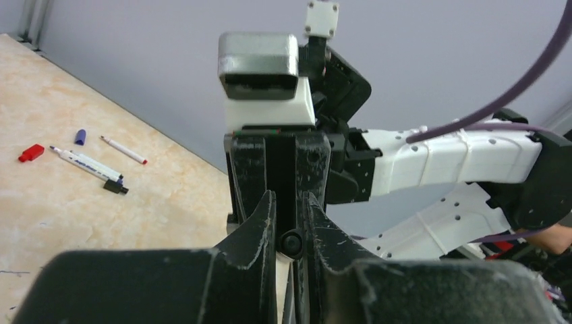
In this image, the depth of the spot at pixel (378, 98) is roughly 633 mm.
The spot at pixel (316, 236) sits 90 mm from the camera.
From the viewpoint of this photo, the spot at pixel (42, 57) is 580 mm away.
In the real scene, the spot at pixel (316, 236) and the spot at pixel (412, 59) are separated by 604 mm, point to point.
